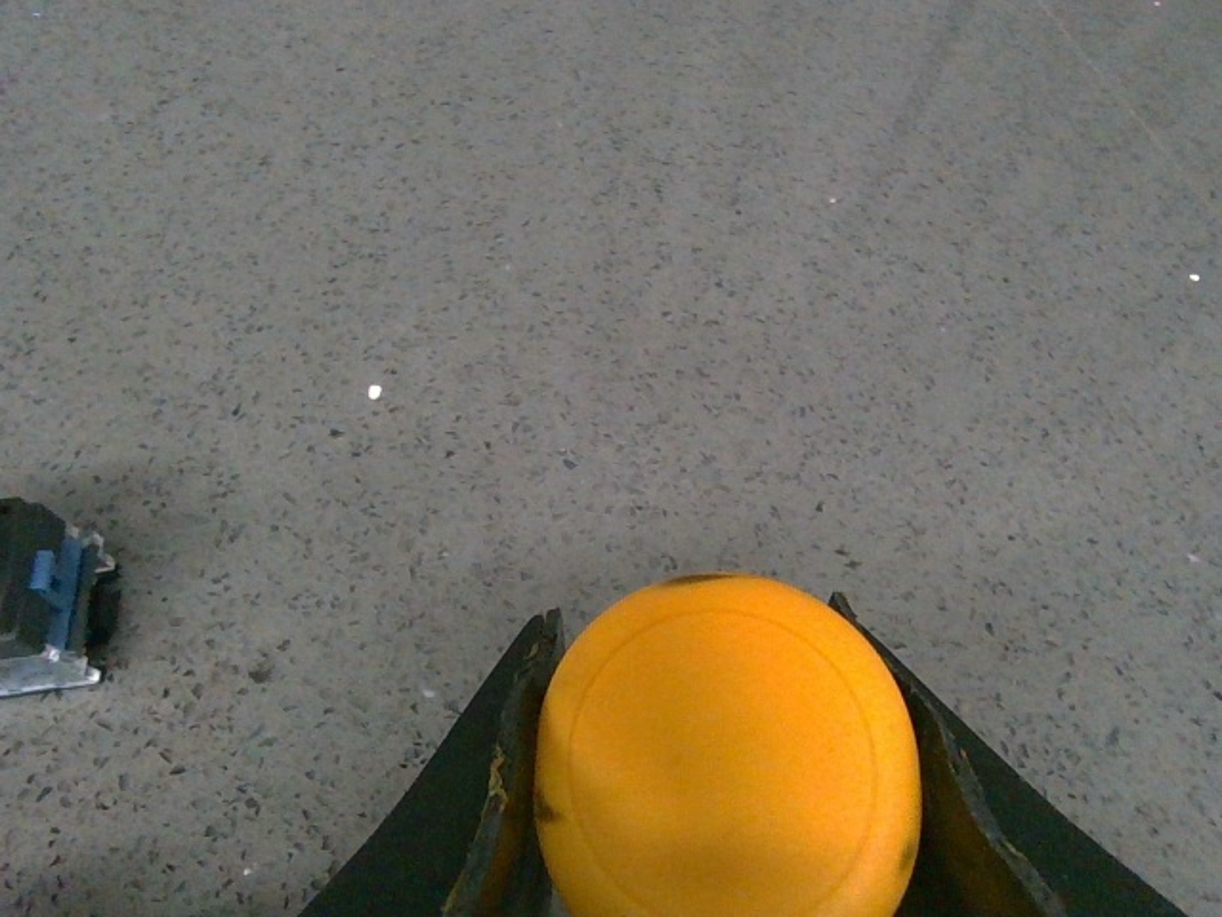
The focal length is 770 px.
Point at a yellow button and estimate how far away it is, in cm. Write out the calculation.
Position in the image: (726, 755)
Edges: (537, 745), (917, 745)
Apparent span = 917 - 537 = 380 px
Actual span ≈ 3.7 cm
Depth = focal length · actual span / apparent span = 770 · 3.7 / 380 = 7.5 cm
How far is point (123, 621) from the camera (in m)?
0.170
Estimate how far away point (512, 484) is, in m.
0.200
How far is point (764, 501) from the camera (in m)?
0.206
